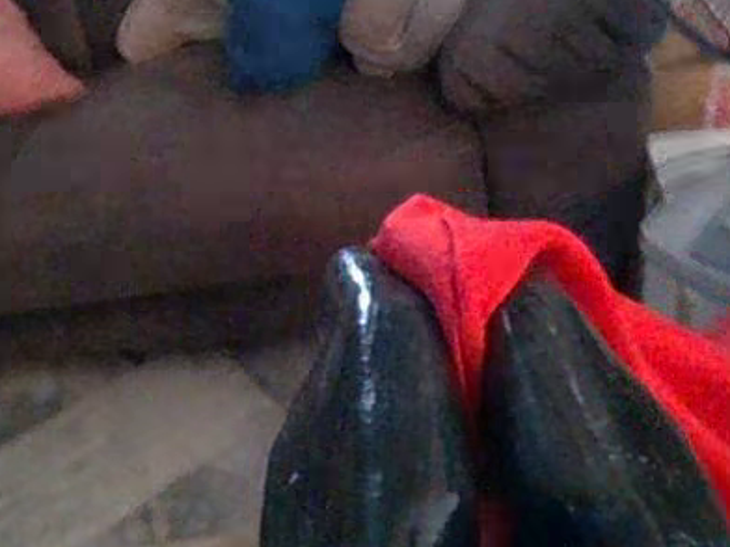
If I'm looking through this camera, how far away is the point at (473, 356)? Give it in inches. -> roughly 2.7 inches
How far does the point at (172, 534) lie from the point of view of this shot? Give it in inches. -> roughly 40.2 inches
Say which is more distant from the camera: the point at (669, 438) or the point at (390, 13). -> the point at (390, 13)
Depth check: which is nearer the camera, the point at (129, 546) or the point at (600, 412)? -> the point at (600, 412)
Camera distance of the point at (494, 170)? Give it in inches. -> roughly 37.8 inches
